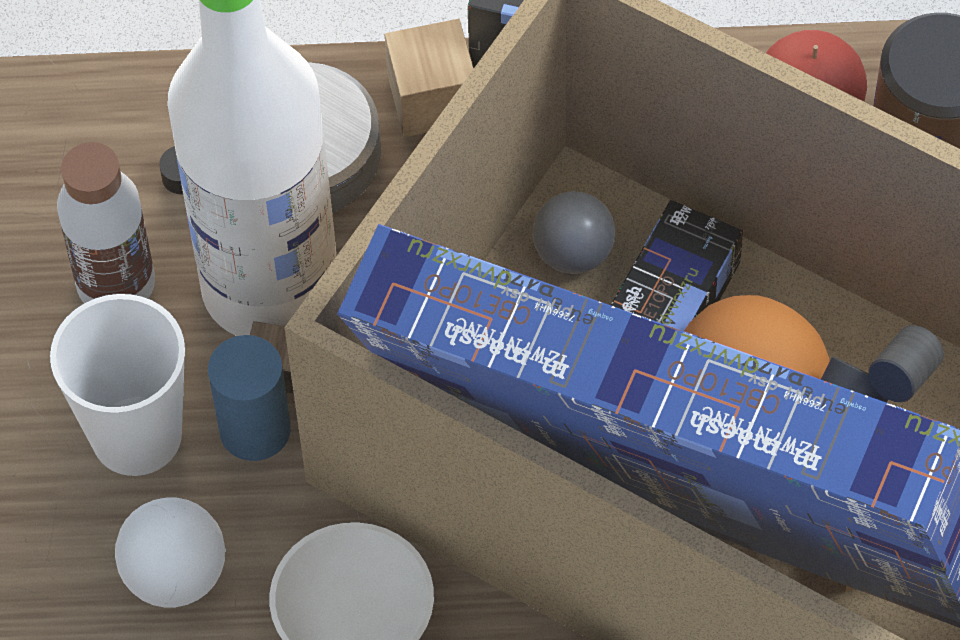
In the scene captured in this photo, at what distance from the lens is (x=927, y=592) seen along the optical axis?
1.64m

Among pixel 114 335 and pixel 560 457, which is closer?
pixel 560 457

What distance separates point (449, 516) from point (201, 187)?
20.9 centimetres

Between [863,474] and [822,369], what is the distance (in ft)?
0.84

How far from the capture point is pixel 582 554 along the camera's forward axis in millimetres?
1681

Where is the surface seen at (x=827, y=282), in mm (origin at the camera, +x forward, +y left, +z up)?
(1862, -190, 20)

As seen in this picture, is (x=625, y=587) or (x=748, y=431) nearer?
(x=748, y=431)

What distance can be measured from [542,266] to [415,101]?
0.381ft

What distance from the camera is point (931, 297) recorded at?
5.955ft

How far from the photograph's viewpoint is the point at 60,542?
179.7cm

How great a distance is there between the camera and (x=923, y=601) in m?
1.66

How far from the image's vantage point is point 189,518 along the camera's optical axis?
1.74 meters

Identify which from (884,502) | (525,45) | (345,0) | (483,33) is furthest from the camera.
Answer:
(345,0)

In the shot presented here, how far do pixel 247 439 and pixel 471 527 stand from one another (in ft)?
0.46

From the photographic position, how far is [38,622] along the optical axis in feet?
5.82

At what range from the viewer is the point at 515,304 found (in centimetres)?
158.1

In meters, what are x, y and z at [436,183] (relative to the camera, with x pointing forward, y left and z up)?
(1.733, 0.022, 0.069)
